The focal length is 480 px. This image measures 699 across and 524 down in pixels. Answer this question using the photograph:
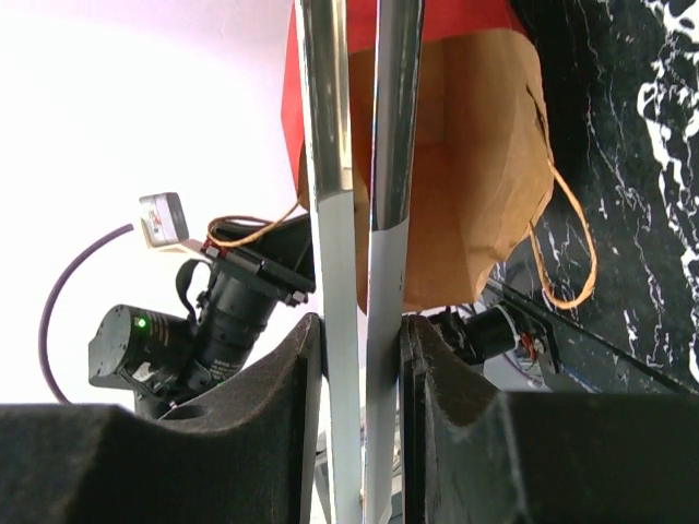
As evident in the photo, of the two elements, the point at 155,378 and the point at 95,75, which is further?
the point at 95,75

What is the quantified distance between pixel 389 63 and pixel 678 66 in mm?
220

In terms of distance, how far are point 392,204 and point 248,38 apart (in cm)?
78.3

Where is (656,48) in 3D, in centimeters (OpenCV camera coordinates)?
(16.8, -11.7, 24.4)

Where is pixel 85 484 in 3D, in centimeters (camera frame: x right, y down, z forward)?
(-1.7, 1.5, 3.2)

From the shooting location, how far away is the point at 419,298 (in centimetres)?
50.1

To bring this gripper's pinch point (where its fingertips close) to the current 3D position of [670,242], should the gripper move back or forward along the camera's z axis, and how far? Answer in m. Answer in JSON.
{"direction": "forward", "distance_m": 0.137}

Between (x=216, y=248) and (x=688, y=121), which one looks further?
(x=216, y=248)

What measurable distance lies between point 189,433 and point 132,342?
358 mm

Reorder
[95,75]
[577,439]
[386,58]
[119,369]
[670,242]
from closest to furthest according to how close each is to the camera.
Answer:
[577,439] → [386,58] → [670,242] → [119,369] → [95,75]

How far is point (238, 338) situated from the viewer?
1.379 ft

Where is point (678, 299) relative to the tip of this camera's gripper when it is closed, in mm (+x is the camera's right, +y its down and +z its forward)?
(215, 6, 146)

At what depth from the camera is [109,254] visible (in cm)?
81.8

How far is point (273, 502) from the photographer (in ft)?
0.23

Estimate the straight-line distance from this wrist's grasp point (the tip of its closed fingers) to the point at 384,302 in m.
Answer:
0.03

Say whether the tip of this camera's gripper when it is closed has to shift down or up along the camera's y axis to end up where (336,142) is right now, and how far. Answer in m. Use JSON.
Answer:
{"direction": "up", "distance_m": 0.046}

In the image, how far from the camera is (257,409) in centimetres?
7.4

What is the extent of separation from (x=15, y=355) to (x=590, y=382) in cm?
90.7

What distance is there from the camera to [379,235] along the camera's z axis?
0.12m

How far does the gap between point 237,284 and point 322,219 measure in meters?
0.30

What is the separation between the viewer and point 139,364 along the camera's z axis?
37.4 centimetres

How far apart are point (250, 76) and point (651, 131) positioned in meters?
0.68

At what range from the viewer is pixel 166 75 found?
0.79 metres

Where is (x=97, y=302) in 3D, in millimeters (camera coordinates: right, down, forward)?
(-420, 69, 830)

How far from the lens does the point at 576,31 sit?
30.4 centimetres

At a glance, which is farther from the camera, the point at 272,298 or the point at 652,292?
the point at 272,298

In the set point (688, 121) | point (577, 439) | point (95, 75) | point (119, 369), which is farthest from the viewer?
point (95, 75)
